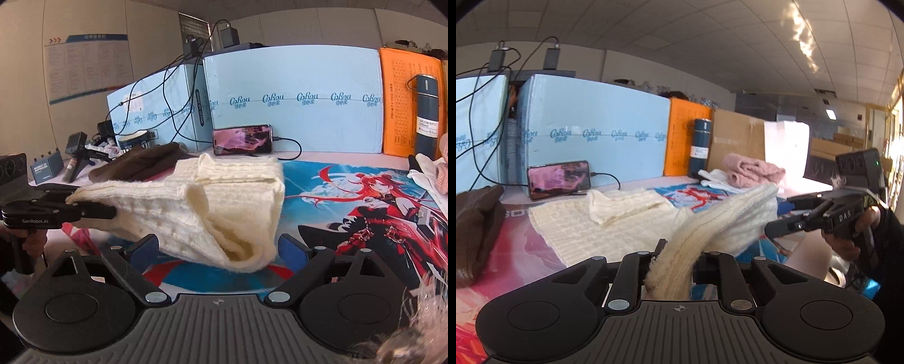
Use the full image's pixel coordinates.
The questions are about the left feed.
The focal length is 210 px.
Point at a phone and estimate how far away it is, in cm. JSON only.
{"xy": [242, 140], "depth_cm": 54.1}
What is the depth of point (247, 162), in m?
0.357
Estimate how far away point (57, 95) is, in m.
1.528
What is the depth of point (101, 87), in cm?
197.1
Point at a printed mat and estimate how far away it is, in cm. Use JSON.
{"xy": [364, 202], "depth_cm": 25.4}
